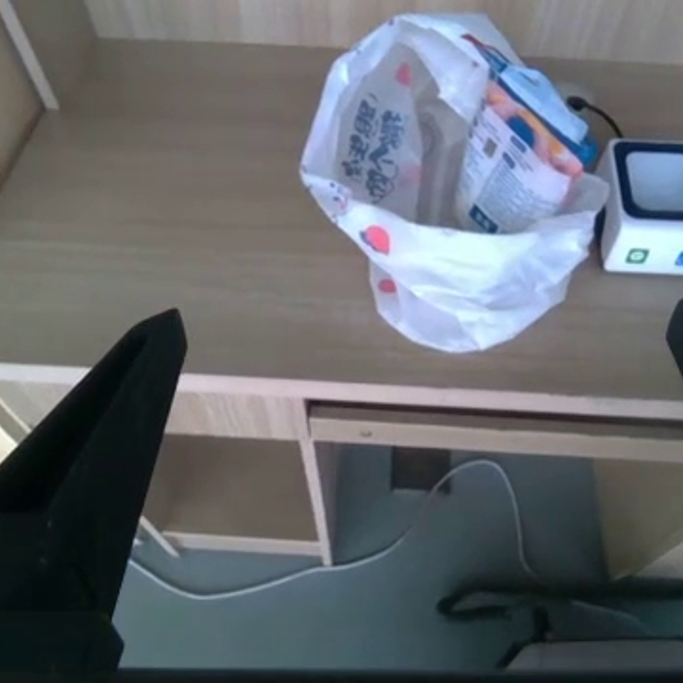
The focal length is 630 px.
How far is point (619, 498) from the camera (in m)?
1.066
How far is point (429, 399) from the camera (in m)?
0.507
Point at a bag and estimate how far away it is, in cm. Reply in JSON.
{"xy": [465, 285], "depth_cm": 47.6}
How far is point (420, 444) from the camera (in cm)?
62.8
